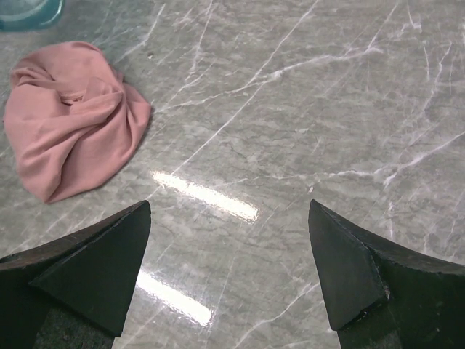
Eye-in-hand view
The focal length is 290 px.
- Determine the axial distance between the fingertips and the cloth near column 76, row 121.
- Estimated 23.0 cm.
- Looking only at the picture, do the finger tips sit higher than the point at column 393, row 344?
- Yes.
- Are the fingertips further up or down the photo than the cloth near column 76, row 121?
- In the photo, the fingertips appear further down.
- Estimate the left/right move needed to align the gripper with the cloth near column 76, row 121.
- It comes to 22.6 cm to the left.
